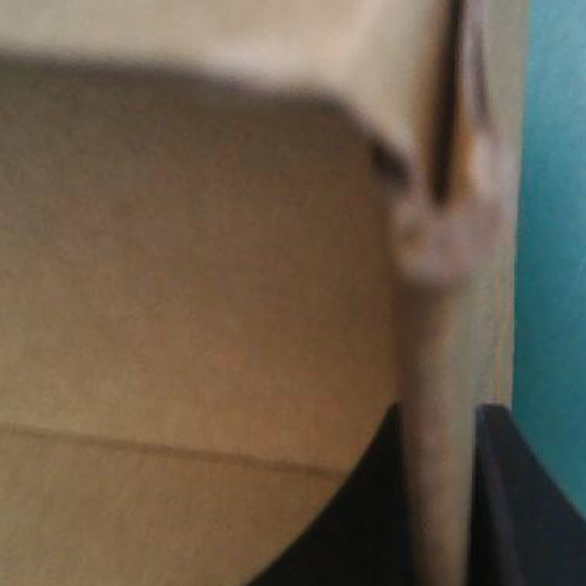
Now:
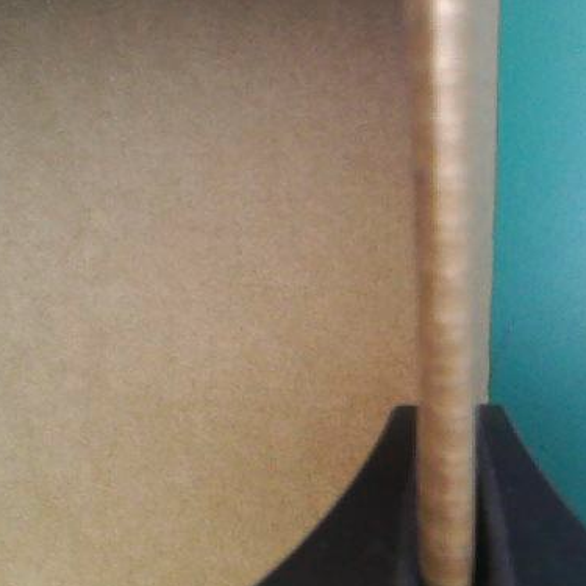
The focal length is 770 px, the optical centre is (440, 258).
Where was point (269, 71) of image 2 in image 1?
out of view
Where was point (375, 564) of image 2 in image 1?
on the gripper
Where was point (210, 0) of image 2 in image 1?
out of view
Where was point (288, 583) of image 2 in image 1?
on the gripper
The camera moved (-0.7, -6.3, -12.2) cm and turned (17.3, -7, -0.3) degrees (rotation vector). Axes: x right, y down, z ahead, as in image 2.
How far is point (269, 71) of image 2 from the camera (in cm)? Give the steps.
Same point in image 1: out of view, so can't triangulate
Estimated depth ≈ 18.9 cm
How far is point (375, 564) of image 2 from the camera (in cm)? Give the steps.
Same point in image 1: it moves with the camera, so can't triangulate
Estimated depth ≈ 7.6 cm
